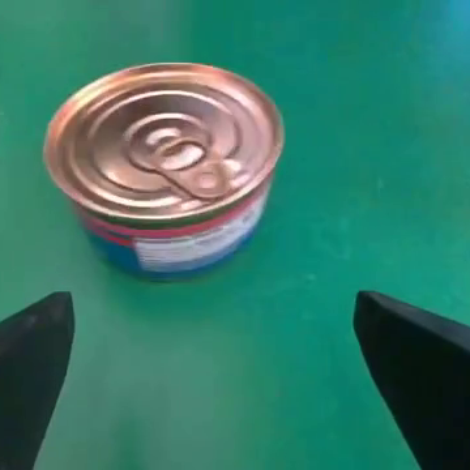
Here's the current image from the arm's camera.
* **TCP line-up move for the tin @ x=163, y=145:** left by 1.5cm, then up by 3.3cm
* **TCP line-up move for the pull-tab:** left by 0.7cm, then up by 2.8cm
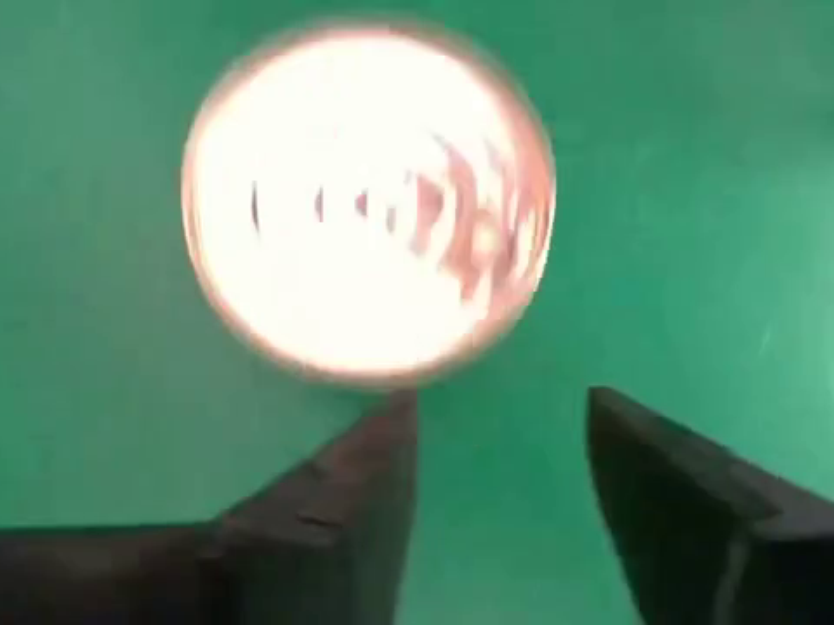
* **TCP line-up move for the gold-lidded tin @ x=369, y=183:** left by 3.1cm, then up by 3.8cm
